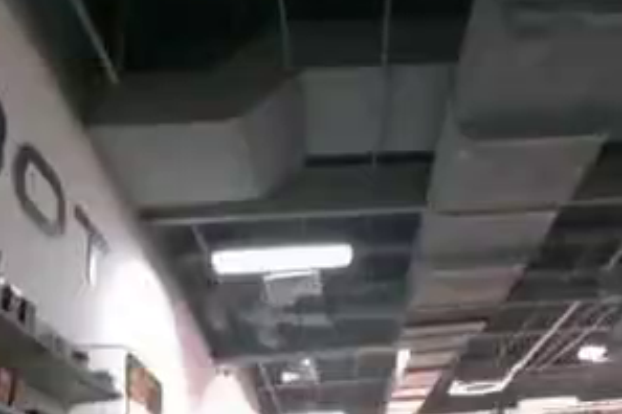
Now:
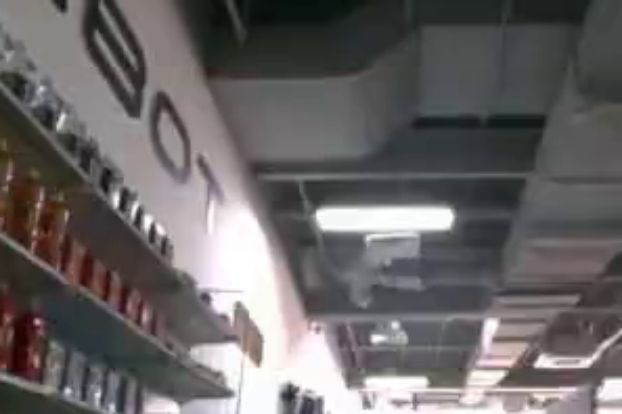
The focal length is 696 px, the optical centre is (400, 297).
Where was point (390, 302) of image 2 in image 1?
[299, 340]
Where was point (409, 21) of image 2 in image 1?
[289, 65]
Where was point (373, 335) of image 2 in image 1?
[285, 374]
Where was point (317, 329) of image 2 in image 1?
[226, 372]
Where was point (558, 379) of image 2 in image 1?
[474, 404]
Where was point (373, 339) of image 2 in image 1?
[285, 378]
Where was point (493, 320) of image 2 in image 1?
[404, 351]
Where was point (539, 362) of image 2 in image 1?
[454, 389]
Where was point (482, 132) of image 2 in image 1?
[373, 169]
